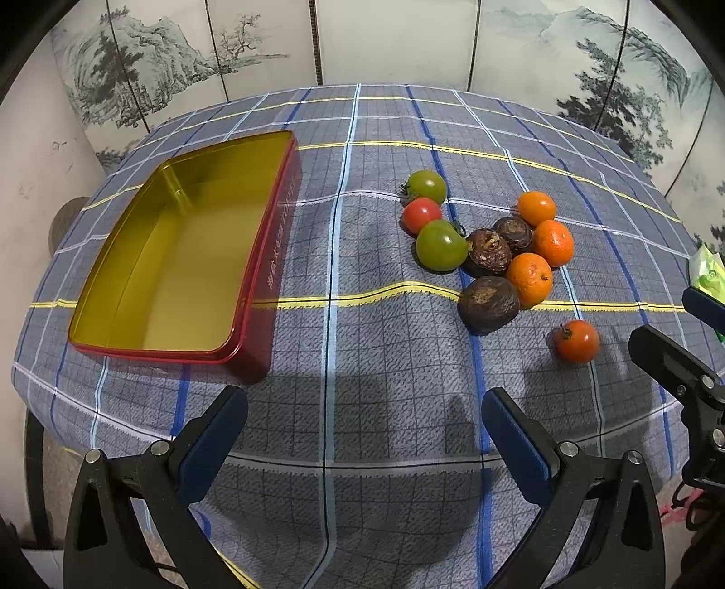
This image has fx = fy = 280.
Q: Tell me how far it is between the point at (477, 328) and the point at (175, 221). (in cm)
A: 31.0 centimeters
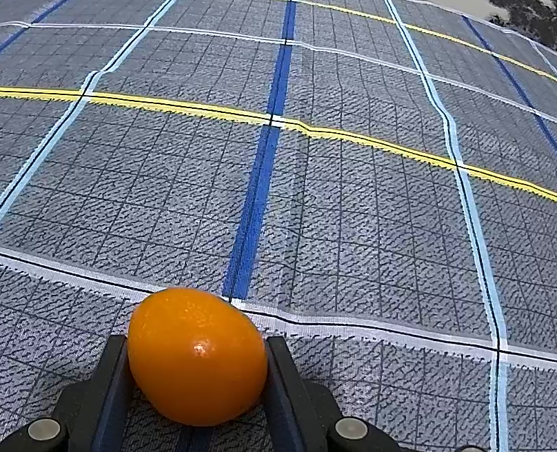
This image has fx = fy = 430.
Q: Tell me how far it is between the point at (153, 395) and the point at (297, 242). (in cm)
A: 8.3 centimeters
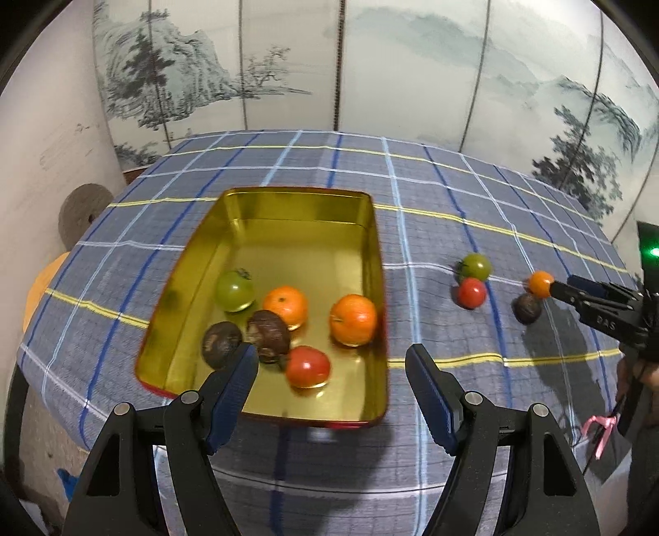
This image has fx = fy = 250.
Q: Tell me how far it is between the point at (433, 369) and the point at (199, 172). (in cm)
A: 49.6 centimeters
